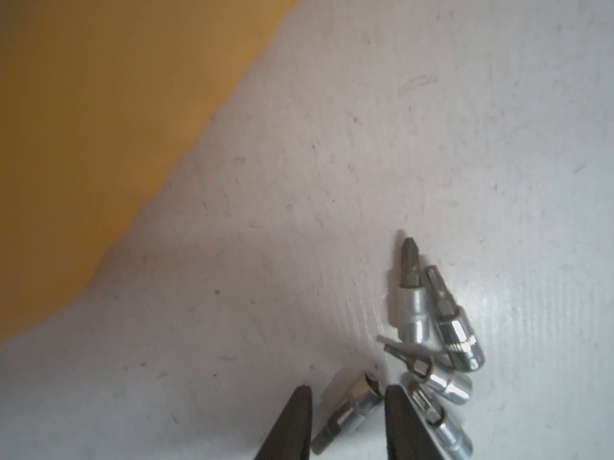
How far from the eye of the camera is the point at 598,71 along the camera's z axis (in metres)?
0.082

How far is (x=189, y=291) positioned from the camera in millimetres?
91

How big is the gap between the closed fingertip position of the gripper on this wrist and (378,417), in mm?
24

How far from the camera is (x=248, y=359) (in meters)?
0.093

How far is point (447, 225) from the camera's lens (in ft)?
0.287

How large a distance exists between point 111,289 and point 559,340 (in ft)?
0.543

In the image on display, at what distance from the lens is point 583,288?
9.0 centimetres

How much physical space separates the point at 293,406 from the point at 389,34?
0.112m

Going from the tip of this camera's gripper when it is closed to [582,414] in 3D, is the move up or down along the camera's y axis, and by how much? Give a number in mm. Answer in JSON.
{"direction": "down", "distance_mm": 19}

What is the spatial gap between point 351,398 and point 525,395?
0.238ft

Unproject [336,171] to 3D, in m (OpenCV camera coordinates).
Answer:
(0.010, -0.018, 0.086)

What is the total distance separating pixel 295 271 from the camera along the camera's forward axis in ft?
0.295

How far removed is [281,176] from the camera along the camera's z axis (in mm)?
87

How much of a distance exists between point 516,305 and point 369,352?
0.190 ft

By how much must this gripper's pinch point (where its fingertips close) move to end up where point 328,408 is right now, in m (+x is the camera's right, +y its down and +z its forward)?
(0.001, 0.009, 0.001)

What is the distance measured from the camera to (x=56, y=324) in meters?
0.092

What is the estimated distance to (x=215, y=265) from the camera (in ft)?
0.295

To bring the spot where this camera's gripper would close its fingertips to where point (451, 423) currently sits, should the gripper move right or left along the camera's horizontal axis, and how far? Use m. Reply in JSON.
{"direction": "right", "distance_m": 0.045}

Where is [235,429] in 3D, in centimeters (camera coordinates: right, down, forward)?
(-2.6, 7.0, 9.6)

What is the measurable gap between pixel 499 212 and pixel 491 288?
2.6 centimetres

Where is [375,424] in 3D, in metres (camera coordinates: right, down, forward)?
(0.026, 0.070, 0.095)

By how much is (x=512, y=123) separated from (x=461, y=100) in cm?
2.0
